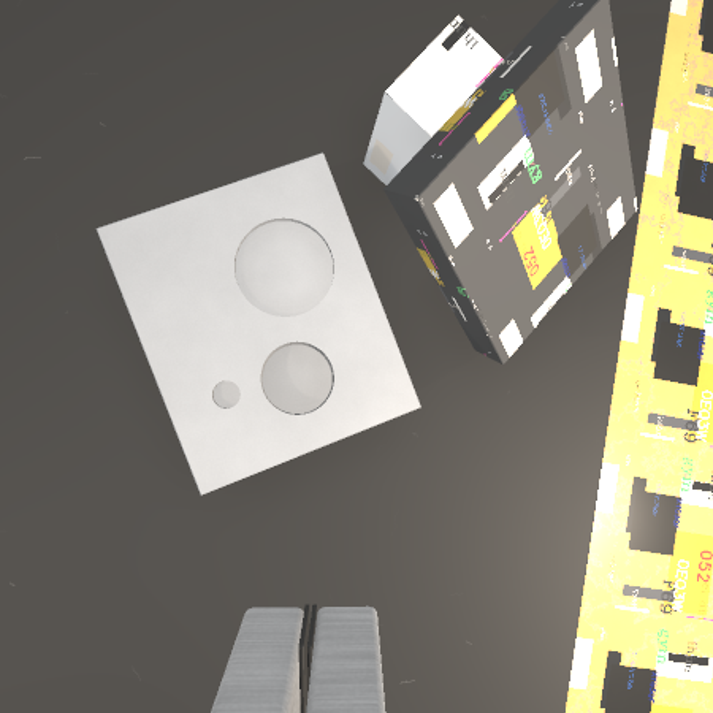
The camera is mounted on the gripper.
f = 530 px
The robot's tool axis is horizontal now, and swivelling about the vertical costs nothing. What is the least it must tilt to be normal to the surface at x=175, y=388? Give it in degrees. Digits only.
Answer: 90
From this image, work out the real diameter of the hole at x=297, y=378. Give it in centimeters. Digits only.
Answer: 3
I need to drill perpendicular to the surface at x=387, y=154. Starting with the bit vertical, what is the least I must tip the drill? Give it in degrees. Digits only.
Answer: 90
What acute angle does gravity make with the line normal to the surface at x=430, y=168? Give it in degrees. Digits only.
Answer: 48
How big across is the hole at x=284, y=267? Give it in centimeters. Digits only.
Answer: 5
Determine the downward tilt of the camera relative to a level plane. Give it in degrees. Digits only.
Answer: 82
